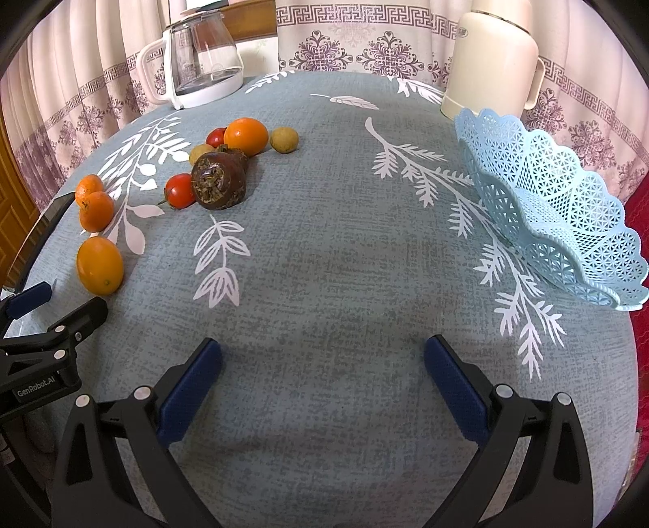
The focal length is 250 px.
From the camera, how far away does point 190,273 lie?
13.2 centimetres

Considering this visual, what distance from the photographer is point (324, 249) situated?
139 mm

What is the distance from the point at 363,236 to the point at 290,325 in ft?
0.22

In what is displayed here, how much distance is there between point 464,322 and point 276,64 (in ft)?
2.03

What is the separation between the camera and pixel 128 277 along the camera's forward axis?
0.13 meters

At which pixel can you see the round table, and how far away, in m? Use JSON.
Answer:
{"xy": [345, 264], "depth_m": 0.133}

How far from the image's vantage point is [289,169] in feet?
0.62

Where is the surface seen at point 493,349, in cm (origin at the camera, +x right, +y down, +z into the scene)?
(8.8, 4.1, 10.1)

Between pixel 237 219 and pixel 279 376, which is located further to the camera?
pixel 237 219

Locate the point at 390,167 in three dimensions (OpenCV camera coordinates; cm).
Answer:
(5.5, -8.1, 18.5)

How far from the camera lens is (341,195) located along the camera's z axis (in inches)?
6.56

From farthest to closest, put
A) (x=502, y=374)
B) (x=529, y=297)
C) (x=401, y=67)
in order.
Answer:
1. (x=401, y=67)
2. (x=529, y=297)
3. (x=502, y=374)

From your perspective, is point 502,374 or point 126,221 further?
point 126,221

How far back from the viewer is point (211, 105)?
314mm

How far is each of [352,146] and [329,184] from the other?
0.06 metres

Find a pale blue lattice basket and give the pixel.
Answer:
[568, 211]

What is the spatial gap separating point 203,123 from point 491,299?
0.36 meters

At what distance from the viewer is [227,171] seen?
0.15 meters

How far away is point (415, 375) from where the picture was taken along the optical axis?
9.8 cm
